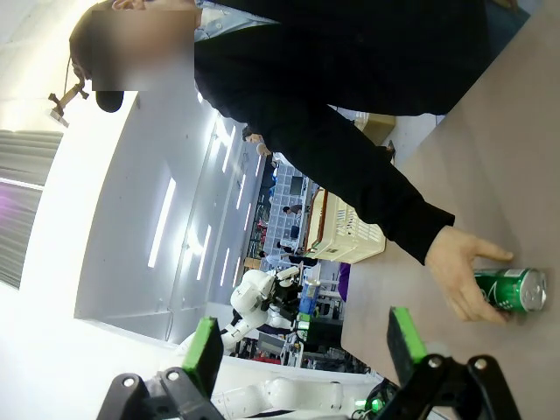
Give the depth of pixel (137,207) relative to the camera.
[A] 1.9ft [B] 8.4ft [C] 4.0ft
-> [B]
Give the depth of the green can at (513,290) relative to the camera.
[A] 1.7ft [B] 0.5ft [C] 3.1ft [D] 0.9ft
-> [D]
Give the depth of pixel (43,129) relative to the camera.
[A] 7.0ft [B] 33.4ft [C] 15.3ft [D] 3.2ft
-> [A]
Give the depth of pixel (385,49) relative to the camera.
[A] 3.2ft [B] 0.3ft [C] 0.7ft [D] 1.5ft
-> [D]
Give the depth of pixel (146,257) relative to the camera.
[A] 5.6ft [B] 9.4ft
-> [B]
